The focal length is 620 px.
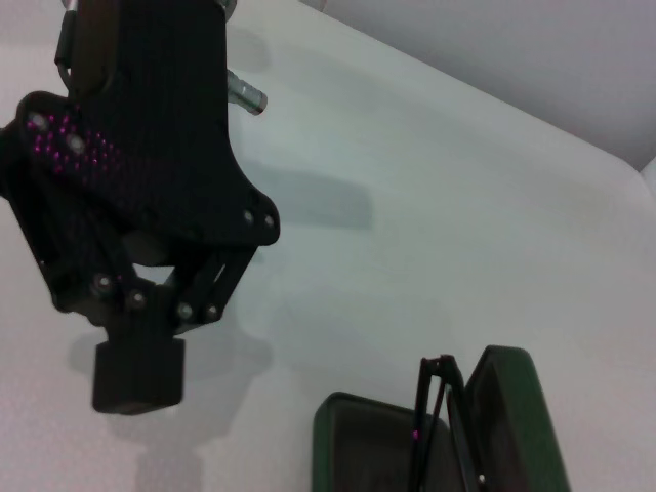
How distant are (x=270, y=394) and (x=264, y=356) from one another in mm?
20

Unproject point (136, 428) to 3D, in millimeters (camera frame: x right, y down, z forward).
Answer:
(-81, 74, 256)

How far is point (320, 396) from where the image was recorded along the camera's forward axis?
1.007 ft

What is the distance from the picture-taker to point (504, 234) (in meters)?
0.488

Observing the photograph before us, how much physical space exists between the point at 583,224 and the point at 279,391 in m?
0.374

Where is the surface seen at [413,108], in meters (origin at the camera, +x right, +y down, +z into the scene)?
(0.069, -0.123, 0.547)

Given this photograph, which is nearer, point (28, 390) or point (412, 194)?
point (28, 390)

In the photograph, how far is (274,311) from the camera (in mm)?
326

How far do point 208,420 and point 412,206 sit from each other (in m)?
0.234

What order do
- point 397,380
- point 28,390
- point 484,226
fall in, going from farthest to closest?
point 484,226, point 397,380, point 28,390

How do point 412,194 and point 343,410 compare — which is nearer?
point 343,410

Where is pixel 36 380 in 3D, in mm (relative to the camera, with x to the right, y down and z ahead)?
(-118, 53, 249)

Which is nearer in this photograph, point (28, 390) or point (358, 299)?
point (28, 390)

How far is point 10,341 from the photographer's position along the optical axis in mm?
254

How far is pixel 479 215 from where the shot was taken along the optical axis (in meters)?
0.485

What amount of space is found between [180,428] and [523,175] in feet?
1.344

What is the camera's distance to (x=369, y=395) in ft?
1.058

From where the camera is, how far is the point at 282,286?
1.114 feet

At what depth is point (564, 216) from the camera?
1.815ft

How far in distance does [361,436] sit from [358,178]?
0.199m

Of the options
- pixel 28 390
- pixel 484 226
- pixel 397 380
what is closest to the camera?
pixel 28 390

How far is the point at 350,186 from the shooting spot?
0.429 metres

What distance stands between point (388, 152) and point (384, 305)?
0.157 m
